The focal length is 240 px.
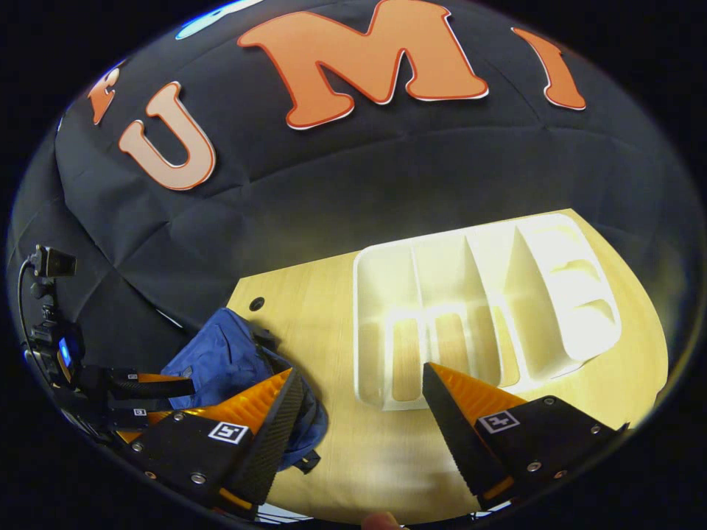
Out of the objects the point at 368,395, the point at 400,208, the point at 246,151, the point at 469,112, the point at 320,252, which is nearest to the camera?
the point at 368,395

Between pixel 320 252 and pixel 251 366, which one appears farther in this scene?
pixel 320 252

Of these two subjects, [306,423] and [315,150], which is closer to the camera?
[306,423]

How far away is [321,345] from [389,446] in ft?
0.880

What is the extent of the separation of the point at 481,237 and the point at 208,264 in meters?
0.778

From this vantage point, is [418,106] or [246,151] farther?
[246,151]

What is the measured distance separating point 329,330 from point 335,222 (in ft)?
0.927

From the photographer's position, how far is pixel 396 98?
30.3cm

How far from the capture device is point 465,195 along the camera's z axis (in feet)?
1.530

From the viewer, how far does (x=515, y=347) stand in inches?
11.92

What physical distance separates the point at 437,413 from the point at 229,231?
25.41 inches

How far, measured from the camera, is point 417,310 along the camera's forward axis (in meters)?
0.424

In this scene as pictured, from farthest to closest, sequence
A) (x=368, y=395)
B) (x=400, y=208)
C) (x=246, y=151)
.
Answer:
1. (x=400, y=208)
2. (x=246, y=151)
3. (x=368, y=395)

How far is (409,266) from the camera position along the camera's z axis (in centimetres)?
34.9

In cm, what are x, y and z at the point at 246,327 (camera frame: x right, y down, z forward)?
(-21.0, 13.9, 41.4)

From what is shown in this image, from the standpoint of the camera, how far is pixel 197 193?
468 millimetres

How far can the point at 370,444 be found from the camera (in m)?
0.267

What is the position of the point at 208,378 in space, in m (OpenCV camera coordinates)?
(-0.289, 0.254, 0.350)

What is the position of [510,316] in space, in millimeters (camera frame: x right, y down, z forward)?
(285, 102, 349)

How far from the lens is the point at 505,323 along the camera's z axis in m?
0.344

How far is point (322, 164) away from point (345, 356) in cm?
42.5

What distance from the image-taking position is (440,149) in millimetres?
383

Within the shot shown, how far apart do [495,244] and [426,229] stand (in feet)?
0.869
